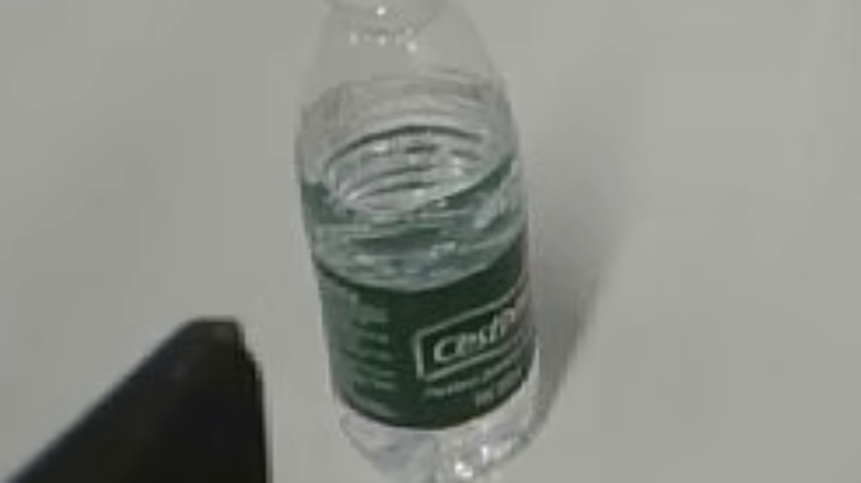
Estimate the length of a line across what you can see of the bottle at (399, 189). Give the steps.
Actual size ≈ 5.7 cm
Endpoints: (302, 202), (520, 173)
Size in pixels = √((520 − 302)² + (202 − 173)²) = 220 px
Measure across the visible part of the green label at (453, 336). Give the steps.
Actual size ≈ 5.6 cm
Endpoints: (329, 355), (529, 325)
Size in pixels = √((529 − 329)² + (355 − 325)²) = 202 px
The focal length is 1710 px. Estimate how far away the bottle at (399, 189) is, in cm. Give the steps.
Depth = focal length × actual size / size in pixels = 1710 × 5.7 / 220 = 44.3 cm
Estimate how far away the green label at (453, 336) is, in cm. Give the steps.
Depth = focal length × actual size / size in pixels = 1710 × 5.6 / 202 = 47.4 cm
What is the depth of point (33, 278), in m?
0.568
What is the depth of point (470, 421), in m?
0.484
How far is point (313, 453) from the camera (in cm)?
50.6
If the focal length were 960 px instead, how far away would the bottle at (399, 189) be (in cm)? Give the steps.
Depth = focal length × actual size / size in pixels = 960 × 5.7 / 220 = 24.9 cm
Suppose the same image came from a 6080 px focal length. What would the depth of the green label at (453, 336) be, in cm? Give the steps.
Depth = focal length × actual size / size in pixels = 6080 × 5.6 / 202 = 168.6 cm
